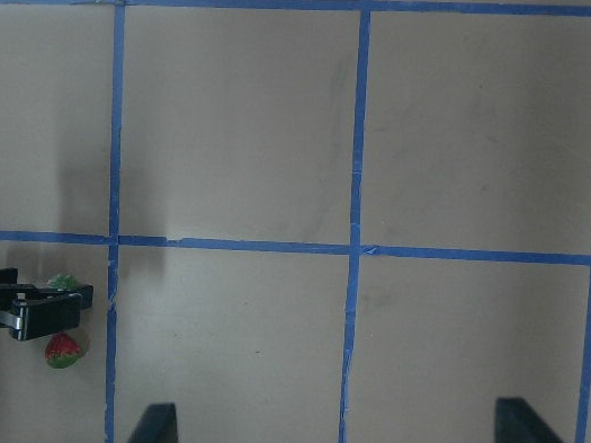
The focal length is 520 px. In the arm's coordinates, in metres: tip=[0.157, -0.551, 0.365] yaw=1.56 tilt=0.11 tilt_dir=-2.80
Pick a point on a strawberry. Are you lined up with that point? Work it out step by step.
Strawberry: at (62, 352)
Where the gripper would land: (323, 281)
Error right in the picture ≈ -0.259 m
Error up in the picture ≈ -0.063 m
Picture right, in the arm's axes = (cos(yaw), sin(yaw)) = (cos(1.56), sin(1.56)) = (0.011, 1.000)
Picture up, in the arm's axes = (-sin(yaw), cos(yaw)) = (-1.000, 0.011)
Move = error right × picture right + error up × picture up = -0.259 × (0.011, 1.000) + (-0.063) × (-1.000, 0.011) = (0.060, -0.260) m
New position = tip + move = (0.157, -0.551) + (0.060, -0.260) = (0.217, -0.811) m
Length of the move = √(0.060² + (-0.260)²) = 0.267 m
Lined up (within 0.02 m)? 0.267 ≥ 0.02, so no
